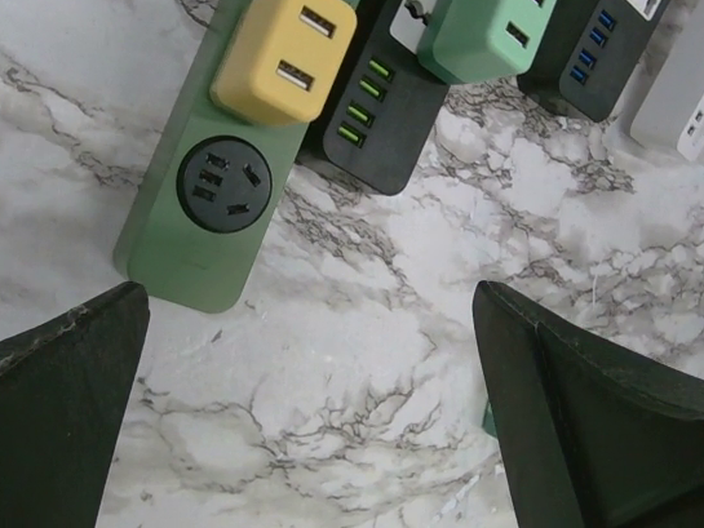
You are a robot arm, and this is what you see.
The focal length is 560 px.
<question>Suppose a robot must pull the green socket block at x=496, y=5, not push it, so it ends up further off-centre in the image. Which side of the green socket block at x=496, y=5 should the gripper hold, left or right?</question>
<answer>right</answer>
<question>If a hook dragged the green socket block at x=496, y=5 horizontally until it reached the nearer side edge of the picture, would it move left or right?</question>
<answer>right</answer>
<question>If this image were a map with north pointing up, which of the round socket at x=226, y=182 or the green socket block at x=496, y=5 would lie further north?</question>
<answer>the green socket block</answer>
<question>Suppose the image is a map with north at the top. Is the round socket at x=226, y=182 north of the green socket block at x=496, y=5?</question>
<answer>no</answer>
